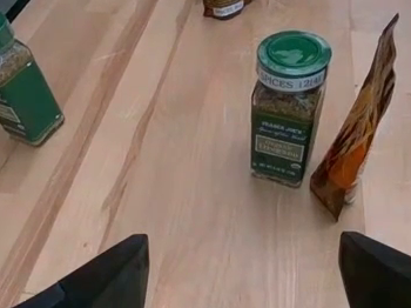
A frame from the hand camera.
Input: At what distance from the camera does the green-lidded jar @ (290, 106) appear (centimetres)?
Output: I'd say 23.4 cm.
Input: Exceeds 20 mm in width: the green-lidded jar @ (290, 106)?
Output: yep
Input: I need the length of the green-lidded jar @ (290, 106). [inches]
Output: Around 4.2 in long.
